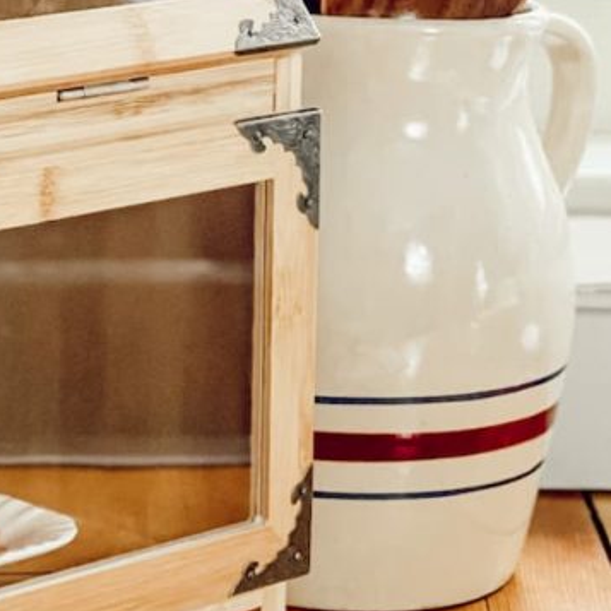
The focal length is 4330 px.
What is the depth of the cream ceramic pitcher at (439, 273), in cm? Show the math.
Opposite edges: (451, 20), (436, 608)
Actual size ≈ 23.0 cm
Size in pixels = sqrt((451 - 436)^2 + (608 - 20)^2) = 588 px
Depth = focal length * actual size / size in pixels = 4330 * 23.0 / 588 = 169.4 cm
